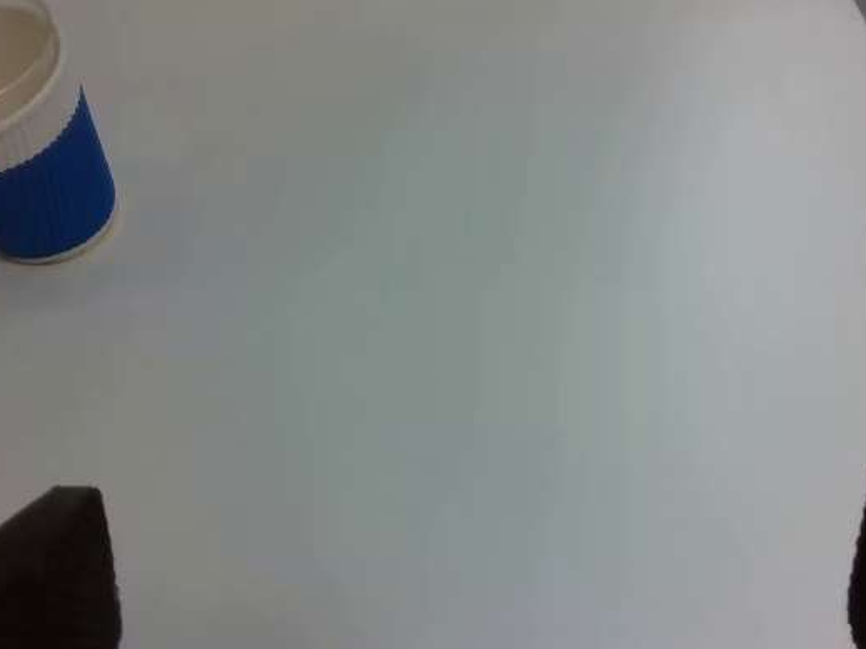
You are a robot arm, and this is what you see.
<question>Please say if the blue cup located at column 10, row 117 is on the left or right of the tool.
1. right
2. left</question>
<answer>2. left</answer>
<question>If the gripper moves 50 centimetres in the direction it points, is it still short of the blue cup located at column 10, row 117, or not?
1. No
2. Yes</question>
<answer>1. No</answer>
